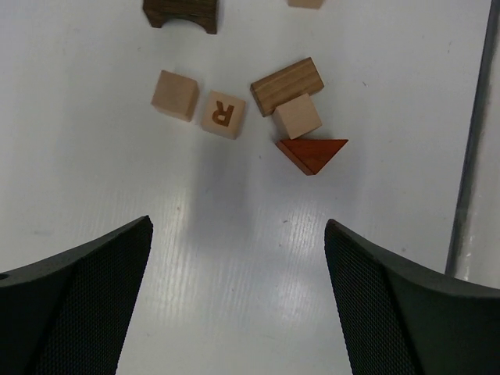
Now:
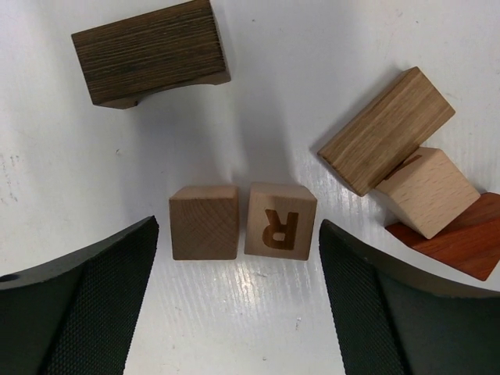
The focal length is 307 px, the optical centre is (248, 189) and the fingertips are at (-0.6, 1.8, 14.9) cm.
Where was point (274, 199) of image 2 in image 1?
[222, 95]
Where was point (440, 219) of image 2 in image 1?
[299, 129]
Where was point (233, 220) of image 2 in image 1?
[191, 92]
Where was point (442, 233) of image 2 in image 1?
[299, 139]
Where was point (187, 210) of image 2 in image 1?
[169, 78]
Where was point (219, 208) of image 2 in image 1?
[186, 83]
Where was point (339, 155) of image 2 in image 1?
[259, 86]
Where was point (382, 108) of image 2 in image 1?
[287, 71]
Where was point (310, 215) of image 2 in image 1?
[240, 109]
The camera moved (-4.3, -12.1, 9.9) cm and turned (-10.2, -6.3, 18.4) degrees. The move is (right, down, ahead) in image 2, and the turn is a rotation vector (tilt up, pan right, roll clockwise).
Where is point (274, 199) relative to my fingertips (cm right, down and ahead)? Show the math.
Match in image 1: (222, 95)
Lens distortion: small
Corrected for the turn = (222, 95) rotated by (10.2, 6.3, -18.4) degrees = (215, 42)
Parallax in y = 42 - 199 = -157 px
Pixels from centre = 42 - 189 = -147 px
Depth = (focal length × move down - pixels from centre × move ahead) / parallax = (307 × (-12.1) - (-147) × 9.9) / (-157) = (-3714.7 - (-1455.3)) / (-157) = -2259.4 / (-157) = 14.4 cm
Right of the camera = (x - centre x) × depth / focal length = (274 - 248) × 14.4 / 307 = 1.2 cm
Down from the camera = (y - centre y) × depth / focal length = (199 - 189) × 14.4 / 307 = 0.5 cm
Offset = (right, down, depth) - fingertips = (1.2, 0.5, 14.4) - (-0.6, 1.8, 14.9) = (1.8, -1.3, -0.5) cm
Between the fingers? maybe
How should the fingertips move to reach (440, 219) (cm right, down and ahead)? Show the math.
Match in image 1: (299, 129)
Lens distortion: small
Corrected for the turn = (299, 129) rotated by (10.2, 6.3, -18.4) degrees = (305, 48)
Parallax in y = 48 - 219 = -171 px
Pixels from centre = 48 - 189 = -141 px
Depth = (focal length × move down - pixels from centre × move ahead) / parallax = (307 × (-12.1) - (-141) × 9.9) / (-171) = (-3714.7 - (-1395.9)) / (-171) = -2318.8 / (-171) = 13.6 cm
Right of the camera = (x - centre x) × depth / focal length = (440 - 248) × 13.6 / 307 = 8.5 cm
Down from the camera = (y - centre y) × depth / focal length = (219 - 189) × 13.6 / 307 = 1.3 cm
Offset = (right, down, depth) - fingertips = (8.5, 1.3, 13.6) - (-0.6, 1.8, 14.9) = (9.1, -0.5, -1.3) cm
Between the fingers? no
